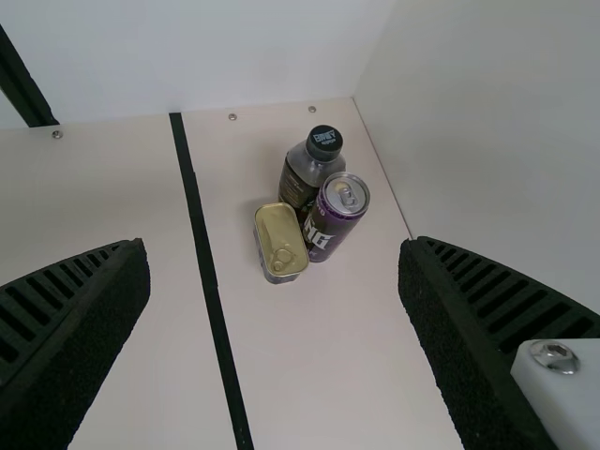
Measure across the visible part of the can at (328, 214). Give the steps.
Real span ~ 5.1 cm
Edges: (315, 203), (349, 231)
Span in pixels = sqrt((349 - 315)**2 + (231 - 203)**2) = 44 px
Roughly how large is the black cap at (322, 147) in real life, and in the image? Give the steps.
Real span ~ 4.1 cm
Edges: (317, 160), (331, 127)
Span in pixels = sqrt((331 - 317)**2 + (160 - 127)**2) = 36 px
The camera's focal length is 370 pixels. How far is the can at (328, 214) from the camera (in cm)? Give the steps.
Distance = focal length * real span / span in pixels = 370 * 5.1 / 44 = 42.9 cm
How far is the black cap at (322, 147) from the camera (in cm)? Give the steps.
Distance = focal length * real span / span in pixels = 370 * 4.1 / 36 = 42.1 cm
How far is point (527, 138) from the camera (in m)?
0.365
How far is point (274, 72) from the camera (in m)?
0.570
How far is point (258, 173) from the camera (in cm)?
56.9
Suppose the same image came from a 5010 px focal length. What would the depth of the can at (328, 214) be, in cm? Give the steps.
Distance = focal length * real span / span in pixels = 5010 * 5.1 / 44 = 580.7 cm
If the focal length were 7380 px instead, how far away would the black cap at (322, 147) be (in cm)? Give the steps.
Distance = focal length * real span / span in pixels = 7380 * 4.1 / 36 = 840.5 cm
